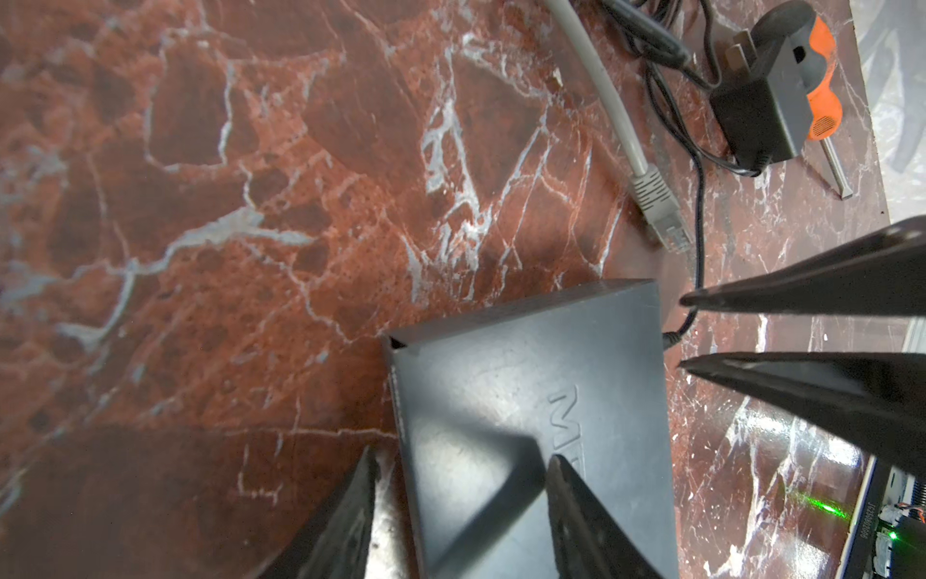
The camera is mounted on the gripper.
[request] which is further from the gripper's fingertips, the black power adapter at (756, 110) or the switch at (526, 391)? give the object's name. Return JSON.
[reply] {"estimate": "black power adapter"}
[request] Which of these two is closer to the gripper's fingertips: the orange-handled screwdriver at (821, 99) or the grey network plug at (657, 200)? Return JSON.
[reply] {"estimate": "grey network plug"}
